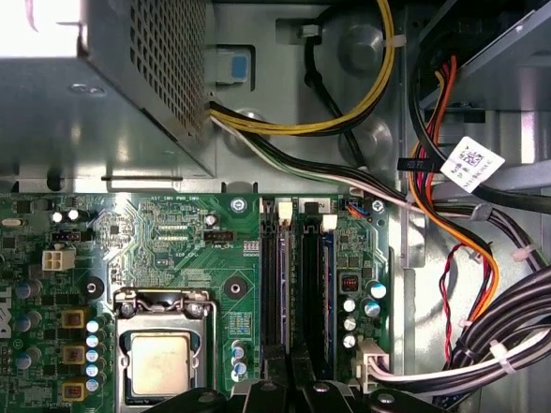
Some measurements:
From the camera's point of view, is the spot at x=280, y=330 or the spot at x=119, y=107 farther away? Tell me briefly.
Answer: The spot at x=280, y=330, I'd say.
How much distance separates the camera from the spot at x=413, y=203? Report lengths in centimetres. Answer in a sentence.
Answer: It's 18.0 centimeters away.
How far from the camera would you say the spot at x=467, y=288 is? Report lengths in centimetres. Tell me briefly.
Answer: Looks like 20.9 centimeters.
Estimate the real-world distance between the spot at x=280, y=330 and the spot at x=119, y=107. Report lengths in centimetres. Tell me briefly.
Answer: ~13.7 centimeters
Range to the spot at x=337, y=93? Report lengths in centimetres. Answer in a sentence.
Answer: The depth is 20.7 centimeters.
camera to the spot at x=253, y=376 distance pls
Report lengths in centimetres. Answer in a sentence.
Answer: It's 18.7 centimeters away.
